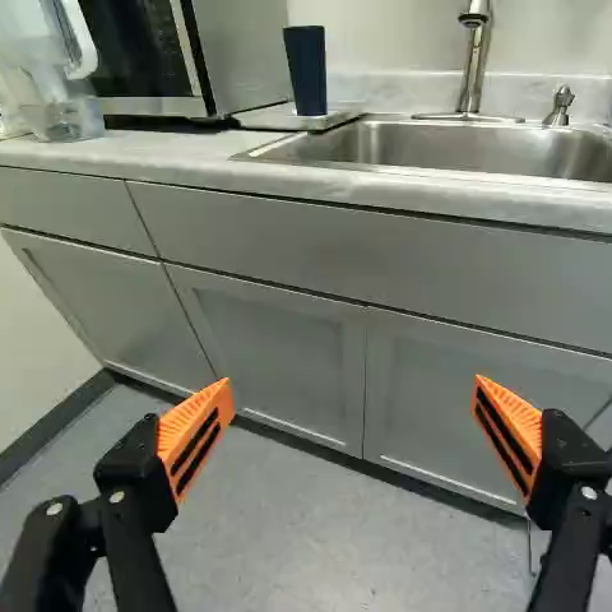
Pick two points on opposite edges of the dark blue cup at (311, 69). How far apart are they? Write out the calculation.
True size ≈ 7.6 cm
Endpoints: (290, 71), (325, 69)
Size in the image = √((325 - 290)² + (71 - 69)²) = 35 px
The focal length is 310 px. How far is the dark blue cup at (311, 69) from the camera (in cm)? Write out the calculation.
Depth = focal length × true size / size in the image = 310 × 7.6 / 35 = 67.3 cm
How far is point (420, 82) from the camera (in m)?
0.786
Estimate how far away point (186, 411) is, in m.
0.144
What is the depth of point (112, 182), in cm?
54.3
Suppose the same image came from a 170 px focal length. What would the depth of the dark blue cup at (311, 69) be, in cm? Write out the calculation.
Depth = focal length × true size / size in the image = 170 × 7.6 / 35 = 36.9 cm
